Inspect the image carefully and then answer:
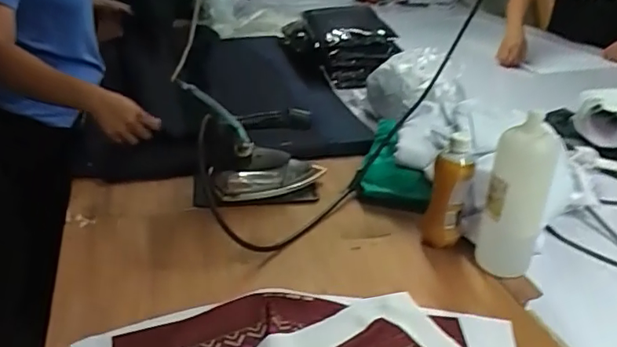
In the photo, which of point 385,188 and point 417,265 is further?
point 385,188

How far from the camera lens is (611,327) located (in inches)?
30.38

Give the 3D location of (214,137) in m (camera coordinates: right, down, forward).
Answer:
(-0.152, -0.058, 0.863)

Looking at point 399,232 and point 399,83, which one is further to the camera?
point 399,83

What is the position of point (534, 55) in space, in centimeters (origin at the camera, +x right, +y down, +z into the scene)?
(79.8, -41.6, 188.0)

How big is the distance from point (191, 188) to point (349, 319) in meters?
0.40

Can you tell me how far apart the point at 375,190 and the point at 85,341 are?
0.53 metres

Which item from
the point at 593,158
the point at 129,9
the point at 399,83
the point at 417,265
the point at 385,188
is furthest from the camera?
the point at 129,9

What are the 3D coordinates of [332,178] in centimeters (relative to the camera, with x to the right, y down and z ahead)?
(4.5, 1.0, 100.6)

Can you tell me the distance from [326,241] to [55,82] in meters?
0.60

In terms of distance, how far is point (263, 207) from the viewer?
2.978 ft

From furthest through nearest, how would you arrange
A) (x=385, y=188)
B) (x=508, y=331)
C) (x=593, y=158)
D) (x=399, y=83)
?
1. (x=399, y=83)
2. (x=593, y=158)
3. (x=385, y=188)
4. (x=508, y=331)

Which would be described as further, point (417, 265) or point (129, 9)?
point (129, 9)

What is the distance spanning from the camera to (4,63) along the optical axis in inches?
42.41

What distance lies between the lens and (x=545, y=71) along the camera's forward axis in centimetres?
188.1

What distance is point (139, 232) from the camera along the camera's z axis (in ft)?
2.66

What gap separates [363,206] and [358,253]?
128 mm

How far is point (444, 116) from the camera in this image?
1.03 meters

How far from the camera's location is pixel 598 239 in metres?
0.91

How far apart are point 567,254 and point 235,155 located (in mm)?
554

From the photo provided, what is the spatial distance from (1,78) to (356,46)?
0.91m

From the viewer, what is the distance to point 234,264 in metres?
0.76

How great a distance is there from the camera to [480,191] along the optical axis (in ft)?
2.73
